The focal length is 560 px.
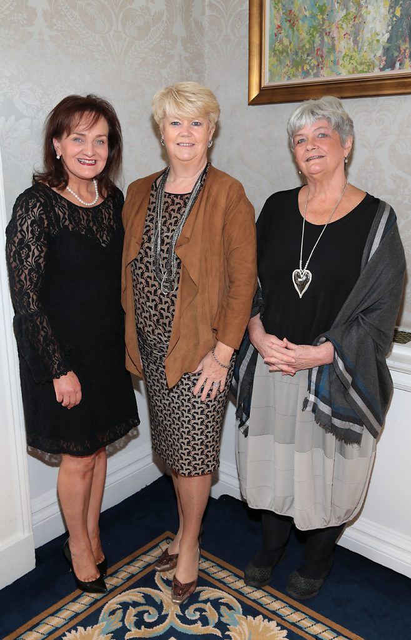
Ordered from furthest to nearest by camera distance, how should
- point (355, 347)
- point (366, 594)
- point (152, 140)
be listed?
point (152, 140) → point (366, 594) → point (355, 347)

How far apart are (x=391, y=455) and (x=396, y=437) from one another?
0.08 meters

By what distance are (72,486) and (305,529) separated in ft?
2.79

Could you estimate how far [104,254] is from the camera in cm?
192

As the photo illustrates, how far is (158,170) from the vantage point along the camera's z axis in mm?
2609

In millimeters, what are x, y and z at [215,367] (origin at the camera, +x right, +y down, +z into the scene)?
(35, 161, 1900)

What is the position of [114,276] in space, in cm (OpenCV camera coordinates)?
(-32, -15, 196)

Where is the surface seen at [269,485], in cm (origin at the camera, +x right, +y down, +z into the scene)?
(24, 62, 209)

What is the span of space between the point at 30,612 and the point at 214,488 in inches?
40.1

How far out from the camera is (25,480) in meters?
2.16

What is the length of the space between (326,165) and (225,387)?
0.83 metres

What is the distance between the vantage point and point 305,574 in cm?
214

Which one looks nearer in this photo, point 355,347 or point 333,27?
point 355,347

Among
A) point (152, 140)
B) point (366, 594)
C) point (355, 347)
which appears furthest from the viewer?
point (152, 140)

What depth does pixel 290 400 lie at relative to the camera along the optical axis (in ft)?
6.38

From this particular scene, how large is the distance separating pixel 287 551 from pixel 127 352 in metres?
1.13

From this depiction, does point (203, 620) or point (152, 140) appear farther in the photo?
point (152, 140)

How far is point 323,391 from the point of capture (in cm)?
185

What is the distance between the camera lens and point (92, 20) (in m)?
2.17

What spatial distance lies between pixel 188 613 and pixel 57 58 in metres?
2.09

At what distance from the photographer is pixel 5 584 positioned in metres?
2.17

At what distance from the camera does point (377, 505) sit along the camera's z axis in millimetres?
2256
